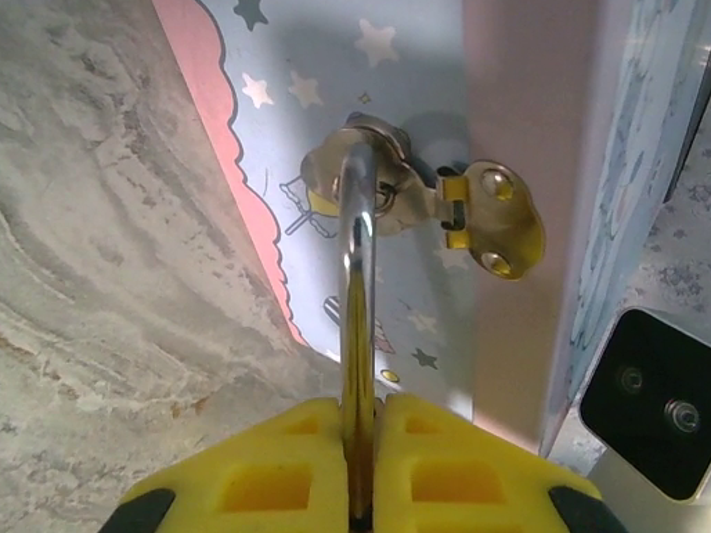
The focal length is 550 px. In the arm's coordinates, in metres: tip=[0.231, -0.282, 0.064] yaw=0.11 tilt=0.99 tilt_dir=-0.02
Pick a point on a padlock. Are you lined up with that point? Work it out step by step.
Padlock: pixel (358, 295)
Where the gripper would land if lowered straight down: (163, 322)
Error right in the image ≈ -0.002 m
Error up in the image ≈ 0.031 m
Image right, in the arm's axes = (cos(yaw), sin(yaw)) = (cos(0.11), sin(0.11)) = (0.994, 0.110)
Image up, in the arm's axes = (-sin(yaw), cos(yaw)) = (-0.110, 0.994)
Move = error right * image right + error up * image up = -0.002 * (0.994, 0.110) + 0.031 * (-0.110, 0.994) = (-0.005, 0.031) m
Target = tip + move = (0.231, -0.282) + (-0.005, 0.031) = (0.226, -0.251) m
Distance to move = sqrt((-0.005)^2 + 0.031^2) = 0.031 m
Lined up (within 0.02 m)? 0.031 >= 0.02, so no
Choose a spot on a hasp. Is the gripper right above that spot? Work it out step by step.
Hasp: pixel (494, 219)
Where the gripper would land if lowered straight down: (163, 322)
Error right in the image ≈ 0.014 m
Error up in the image ≈ 0.040 m
Image right, in the arm's axes = (cos(yaw), sin(yaw)) = (cos(0.11), sin(0.11)) = (0.994, 0.110)
Image up, in the arm's axes = (-sin(yaw), cos(yaw)) = (-0.110, 0.994)
Move = error right * image right + error up * image up = 0.014 * (0.994, 0.110) + 0.040 * (-0.110, 0.994) = (0.010, 0.041) m
Target = tip + move = (0.231, -0.282) + (0.010, 0.041) = (0.241, -0.241) m
Distance to move = sqrt(0.010^2 + 0.041^2) = 0.042 m
Lined up (within 0.02 m)? 0.042 >= 0.02, so no
